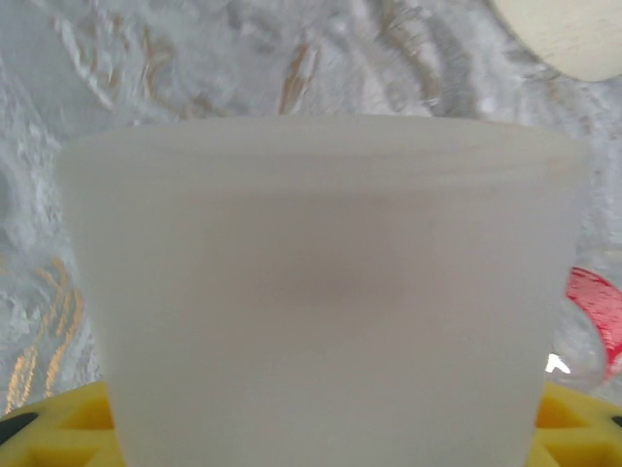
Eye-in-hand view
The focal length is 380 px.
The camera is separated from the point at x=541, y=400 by 2.6 in.
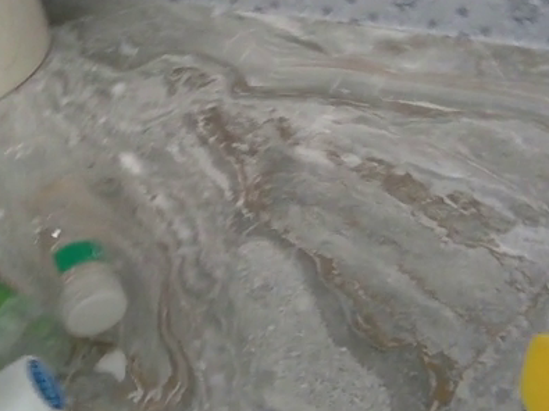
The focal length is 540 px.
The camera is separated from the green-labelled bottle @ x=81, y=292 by 12.9 in.
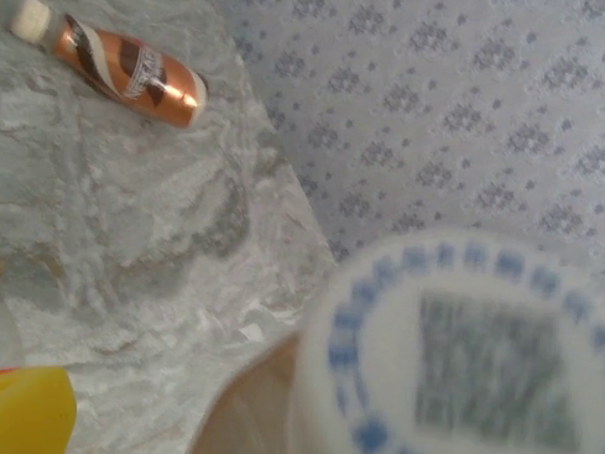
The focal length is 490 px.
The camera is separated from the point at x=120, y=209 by 16.3 in.
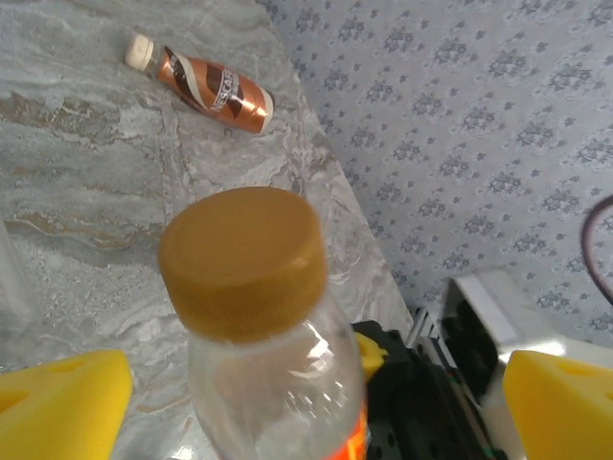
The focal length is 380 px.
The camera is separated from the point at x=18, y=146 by 11.3 in.
